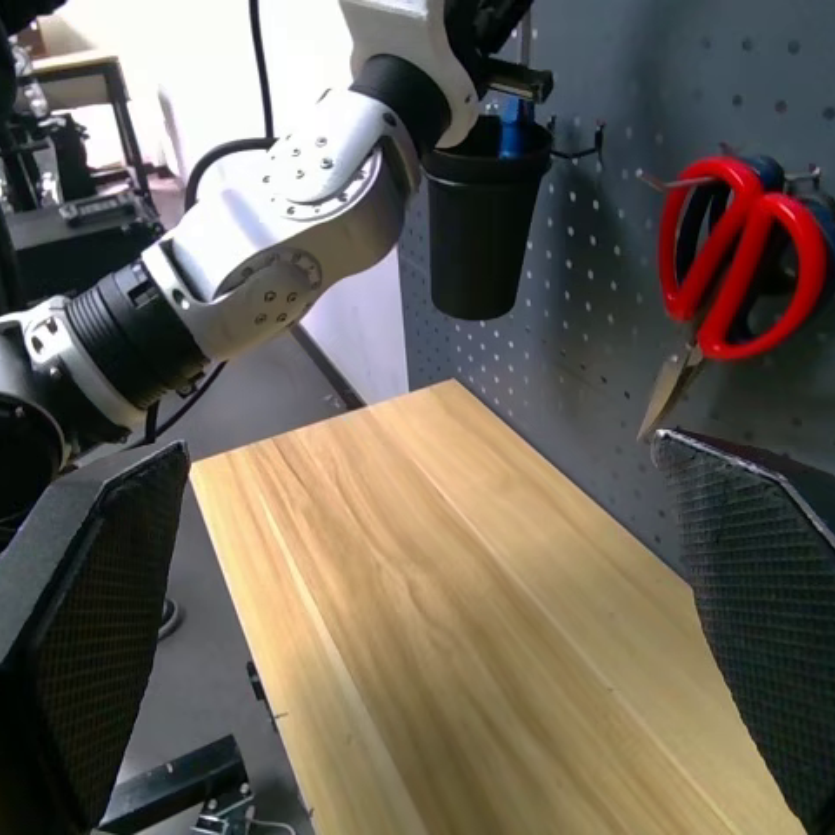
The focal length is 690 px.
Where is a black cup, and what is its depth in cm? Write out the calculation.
Position in the image: (484, 183)
Edge pixels: (430, 218), (531, 218)
Size in the image = 531 − 430 = 101 px
Real size ≈ 6.4 cm
Depth = focal length × real size / size in the image = 690 × 6.4 / 101 = 43.7 cm
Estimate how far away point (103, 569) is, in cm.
7.1
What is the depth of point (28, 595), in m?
0.06
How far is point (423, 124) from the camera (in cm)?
30.0
